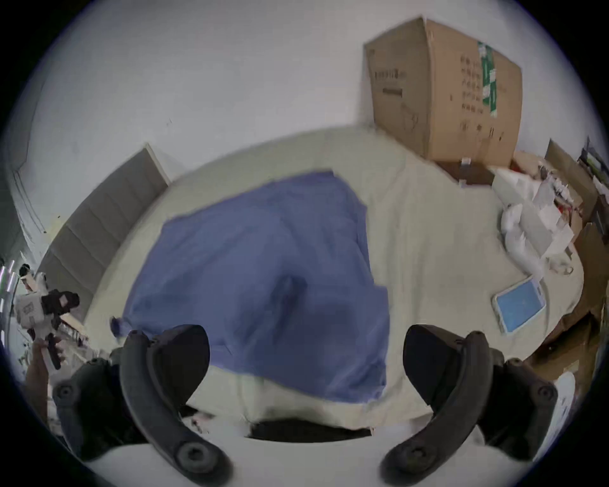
What's the depth of the spot at pixel (239,269) in this frame? Round it. -> about 32 cm
Quick one: depth of the spot at pixel (194,180)? Round it. -> about 88 cm
Camera distance of the spot at pixel (229,194)? Round it. -> about 61 cm
Which is nearest the camera out of the spot at pixel (265,122) and the spot at pixel (200,192)? -> the spot at pixel (200,192)
What's the camera depth reading for the spot at pixel (225,180)? Round it. -> about 72 cm
How far does the spot at pixel (432,209) lie from the point of view of this shot? Round it. -> about 35 cm
